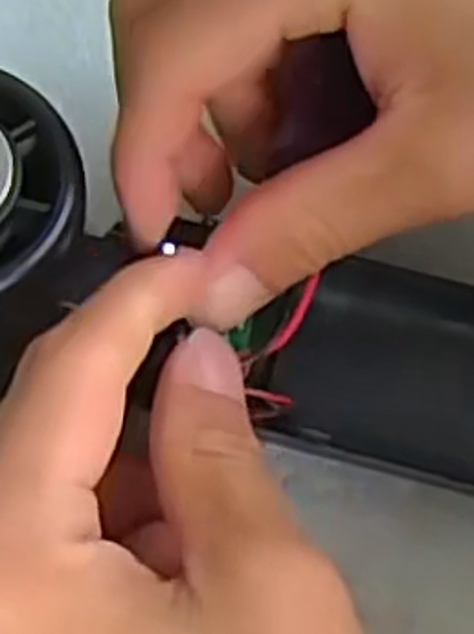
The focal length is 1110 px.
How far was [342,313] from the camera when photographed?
0.235 meters

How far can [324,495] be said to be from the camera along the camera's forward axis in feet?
0.752

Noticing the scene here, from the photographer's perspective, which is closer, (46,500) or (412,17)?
(46,500)

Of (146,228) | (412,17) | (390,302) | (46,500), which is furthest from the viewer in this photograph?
(390,302)

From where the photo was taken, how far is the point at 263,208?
204 mm

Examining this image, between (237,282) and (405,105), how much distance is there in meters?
0.045

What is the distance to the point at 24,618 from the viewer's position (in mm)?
146

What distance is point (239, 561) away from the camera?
16.3cm

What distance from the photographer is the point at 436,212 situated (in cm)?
20.1

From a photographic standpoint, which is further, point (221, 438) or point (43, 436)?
point (221, 438)

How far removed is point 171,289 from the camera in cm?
19.5

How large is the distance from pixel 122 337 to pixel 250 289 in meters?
0.038

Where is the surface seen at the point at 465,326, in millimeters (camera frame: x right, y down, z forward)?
(47, 2, 234)

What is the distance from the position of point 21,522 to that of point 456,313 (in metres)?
0.115

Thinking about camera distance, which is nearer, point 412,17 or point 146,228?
point 412,17

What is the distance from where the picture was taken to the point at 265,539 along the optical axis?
6.57 inches

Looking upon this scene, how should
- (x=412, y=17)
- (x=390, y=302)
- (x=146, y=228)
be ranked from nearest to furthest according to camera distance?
(x=412, y=17) < (x=146, y=228) < (x=390, y=302)

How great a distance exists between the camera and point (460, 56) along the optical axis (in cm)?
18.6

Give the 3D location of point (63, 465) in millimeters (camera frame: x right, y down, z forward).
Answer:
(-25, 21, 162)

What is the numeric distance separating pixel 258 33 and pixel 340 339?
0.074 metres

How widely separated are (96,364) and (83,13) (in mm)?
142

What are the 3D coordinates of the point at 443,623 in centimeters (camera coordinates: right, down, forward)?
(3.9, 5.8, 21.9)
